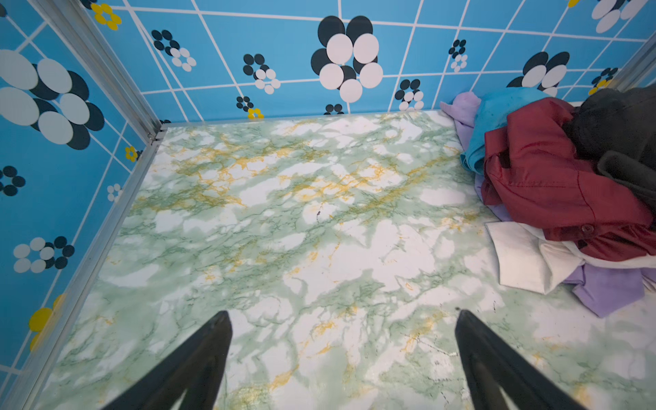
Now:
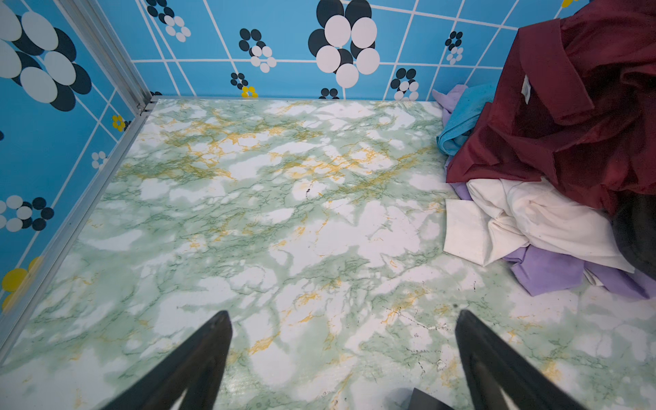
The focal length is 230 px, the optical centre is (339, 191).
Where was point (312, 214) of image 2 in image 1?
[324, 238]
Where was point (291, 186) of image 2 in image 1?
[301, 209]
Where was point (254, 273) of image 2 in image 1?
[270, 304]
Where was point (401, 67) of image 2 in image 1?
[405, 78]
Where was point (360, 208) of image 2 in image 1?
[372, 229]
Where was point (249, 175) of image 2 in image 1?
[259, 201]
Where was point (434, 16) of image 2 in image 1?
[436, 27]
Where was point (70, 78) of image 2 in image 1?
[84, 117]
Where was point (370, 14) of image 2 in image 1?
[371, 30]
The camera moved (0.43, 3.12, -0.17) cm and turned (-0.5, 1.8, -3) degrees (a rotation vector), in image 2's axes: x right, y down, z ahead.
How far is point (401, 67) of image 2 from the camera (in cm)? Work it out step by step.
Same point in image 1: (405, 78)
Lens distortion: small, but non-square pixels can throw off triangulation
Depth ≈ 55.7 cm
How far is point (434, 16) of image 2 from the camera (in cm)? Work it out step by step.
Same point in image 1: (436, 27)
Lens distortion: small, but non-square pixels can throw off triangulation
Depth ≈ 48.5 cm
